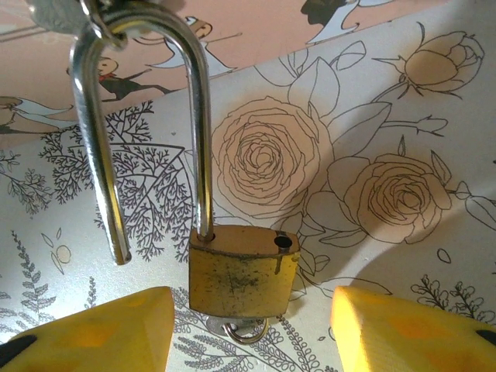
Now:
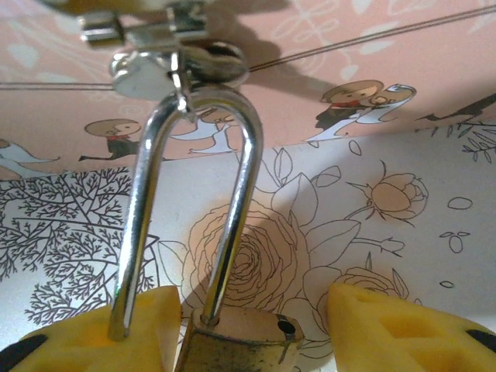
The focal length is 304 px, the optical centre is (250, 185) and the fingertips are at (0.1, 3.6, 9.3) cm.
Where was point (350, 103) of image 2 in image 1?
out of view
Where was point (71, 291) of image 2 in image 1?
[123, 202]
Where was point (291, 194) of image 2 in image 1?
[308, 84]
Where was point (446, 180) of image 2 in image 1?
out of view
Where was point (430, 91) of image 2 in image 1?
out of view
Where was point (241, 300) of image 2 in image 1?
[266, 198]
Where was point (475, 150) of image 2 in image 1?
out of view
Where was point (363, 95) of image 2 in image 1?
out of view
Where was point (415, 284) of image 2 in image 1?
[460, 165]
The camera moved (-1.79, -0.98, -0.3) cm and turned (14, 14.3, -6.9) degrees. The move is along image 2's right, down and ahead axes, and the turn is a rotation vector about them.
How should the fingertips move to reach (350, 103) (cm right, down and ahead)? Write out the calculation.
In image 1: out of view, so can't triangulate
Estimated depth ~ 8.5 cm
Right of the camera = (x - centre x) * depth / focal length = (350 - 250) * 8.5 / 304 = 2.8 cm
Down from the camera = (y - centre y) * depth / focal length = (103 - 185) * 8.5 / 304 = -2.3 cm
Offset = (right, down, depth) - fingertips = (2.8, -2.3, 8.5) - (0.1, 3.6, 9.3) = (2.7, -5.9, -0.8) cm
If I closed now, would that point be between the fingertips? no
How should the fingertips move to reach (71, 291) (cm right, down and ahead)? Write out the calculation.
In image 1: (123, 202)
Lens distortion: small
With the camera's turn undone = (123, 202) rotated by (-14, -14.3, 6.9) degrees = (6, 264)
Shift in x = 6 - 71 = -65 px
Pixels from centre = 6 - 250 = -244 px
Depth = (focal length * move right - pixels from centre * move ahead) / shift = (304 * (-1.79) - (-244) * (-0.3)) / (-65) = (-544.16 - 73.2) / (-65) = -617.36 / (-65) = 9.5 cm
Right of the camera = (x - centre x) * depth / focal length = (71 - 250) * 9.5 / 304 = -5.6 cm
Down from the camera = (y - centre y) * depth / focal length = (291 - 185) * 9.5 / 304 = 3.3 cm
Offset = (right, down, depth) - fingertips = (-5.6, 3.3, 9.5) - (0.1, 3.6, 9.3) = (-5.7, -0.3, 0.2) cm
If I closed now, would that point be between the fingertips? no
